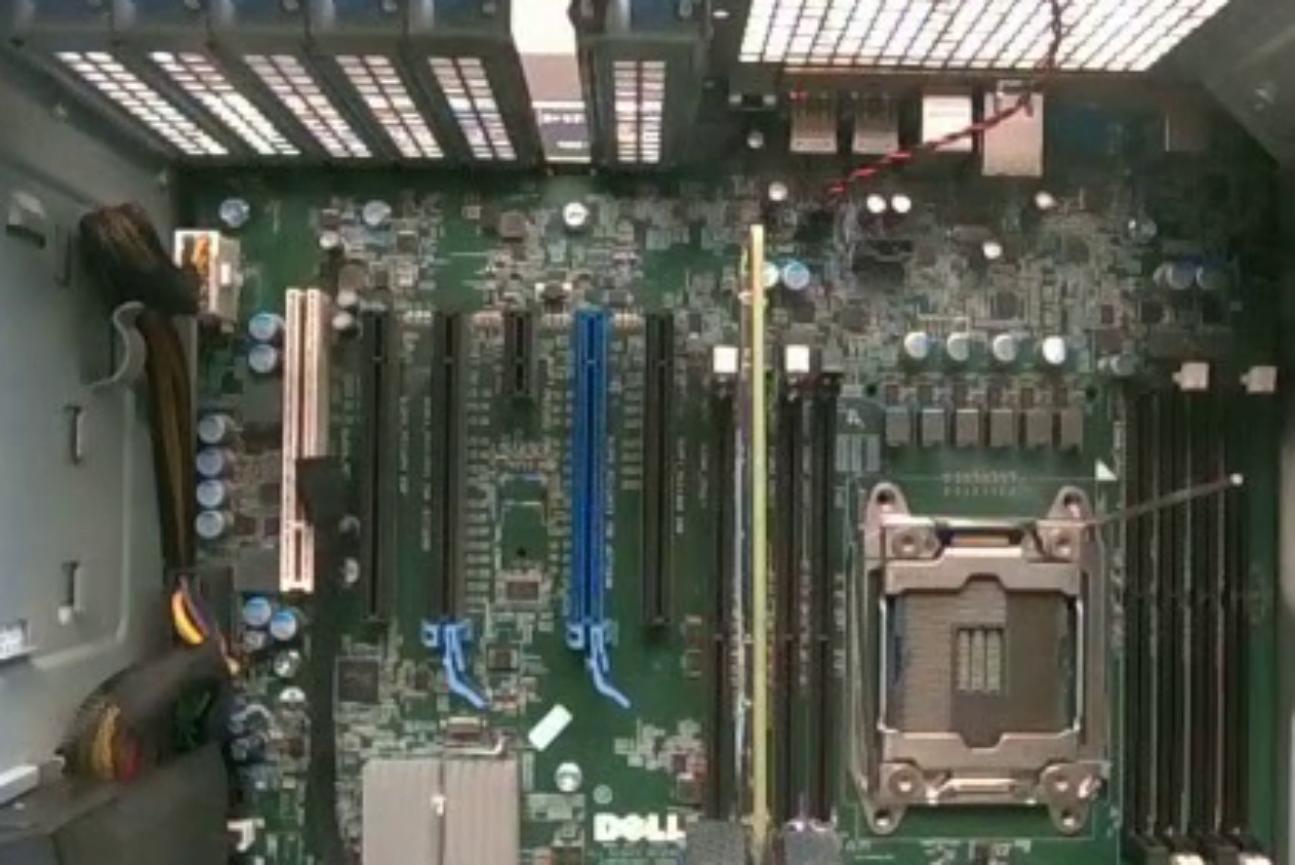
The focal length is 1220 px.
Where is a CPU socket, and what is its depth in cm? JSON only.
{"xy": [979, 669], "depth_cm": 35.8}
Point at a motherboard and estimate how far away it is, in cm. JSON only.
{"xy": [582, 509], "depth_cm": 34.7}
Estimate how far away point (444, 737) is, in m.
0.355
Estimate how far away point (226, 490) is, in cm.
34.8
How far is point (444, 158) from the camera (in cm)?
34.6
